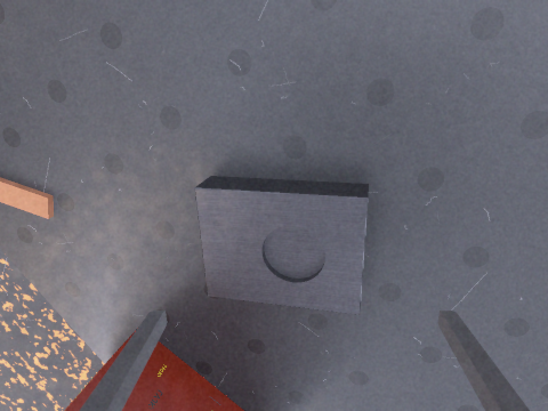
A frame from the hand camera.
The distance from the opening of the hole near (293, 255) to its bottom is 0.4 centimetres.
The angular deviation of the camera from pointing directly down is 26 degrees.
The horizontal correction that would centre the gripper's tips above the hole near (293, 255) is 1.1 centimetres.
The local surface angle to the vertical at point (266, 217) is 90 degrees.
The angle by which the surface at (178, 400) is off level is 90 degrees.
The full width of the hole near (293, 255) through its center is 2.9 centimetres.
